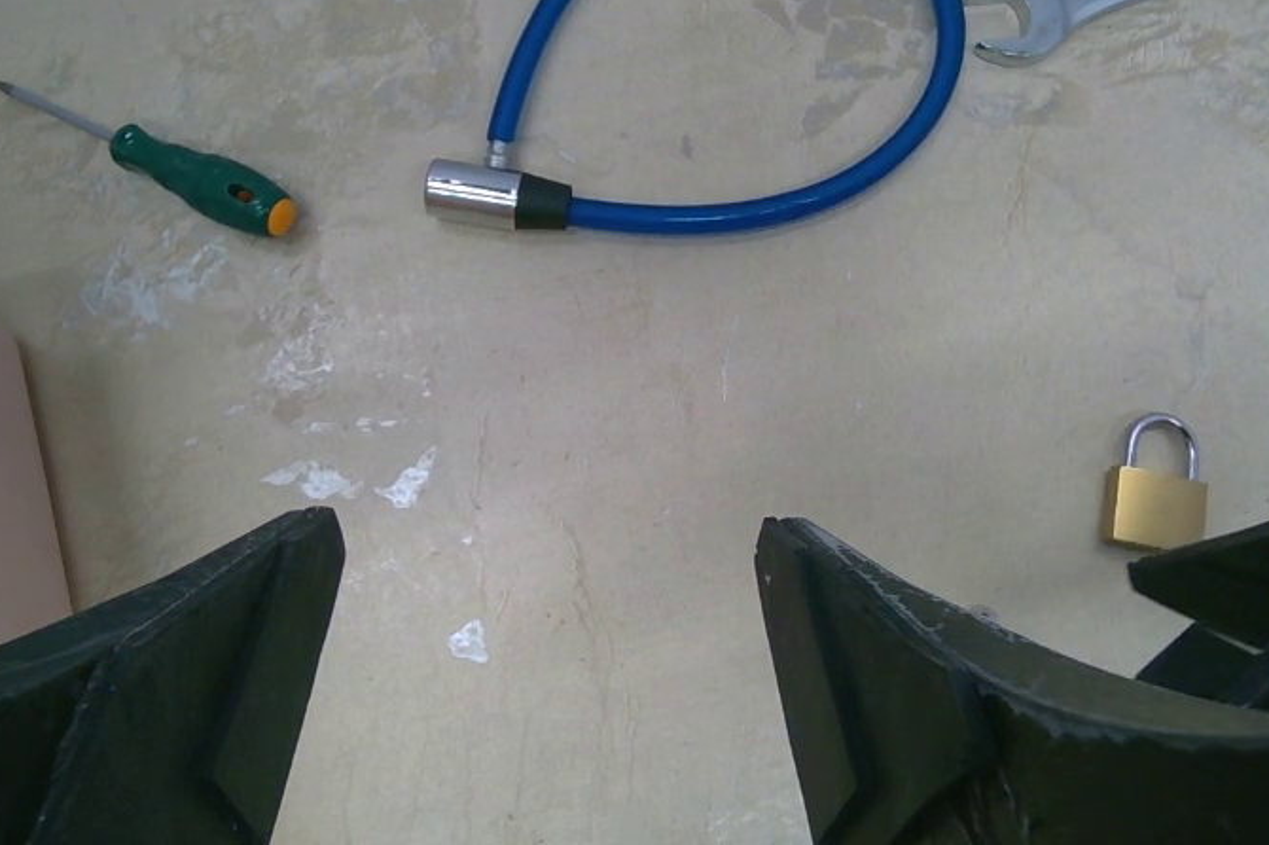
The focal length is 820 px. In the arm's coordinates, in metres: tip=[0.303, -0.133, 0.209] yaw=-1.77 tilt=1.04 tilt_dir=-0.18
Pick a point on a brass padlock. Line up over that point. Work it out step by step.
Brass padlock: pixel (1154, 514)
Where the gripper would land: (584, 546)
Gap right in the image ≈ 0.231 m
Gap up in the image ≈ 0.012 m
Image right, in the arm's axes = (cos(yaw), sin(yaw)) = (cos(-1.77), sin(-1.77)) = (-0.198, -0.980)
Image up, in the arm's axes = (-sin(yaw), cos(yaw)) = (0.980, -0.198)
Move = gap right * image right + gap up * image up = 0.231 * (-0.198, -0.980) + 0.012 * (0.980, -0.198) = (-0.034, -0.229) m
Target = tip + move = (0.303, -0.133) + (-0.034, -0.229) = (0.269, -0.362) m
Distance to move = sqrt((-0.034)^2 + (-0.229)^2) = 0.232 m
Lined up before moving (within 0.02 m)? 0.232 >= 0.02, so no
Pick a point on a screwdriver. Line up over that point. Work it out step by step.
Screwdriver: pixel (224, 190)
Where the gripper would land: (584, 546)
Gap right in the image ≈ -0.150 m
Gap up in the image ≈ 0.144 m
Image right, in the arm's axes = (cos(yaw), sin(yaw)) = (cos(-1.77), sin(-1.77)) = (-0.198, -0.980)
Image up, in the arm's axes = (-sin(yaw), cos(yaw)) = (0.980, -0.198)
Move = gap right * image right + gap up * image up = -0.150 * (-0.198, -0.980) + 0.144 * (0.980, -0.198) = (0.171, 0.118) m
Target = tip + move = (0.303, -0.133) + (0.171, 0.118) = (0.474, -0.015) m
Distance to move = sqrt(0.171^2 + 0.118^2) = 0.208 m
Lined up before moving (within 0.02 m)? 0.208 >= 0.02, so no
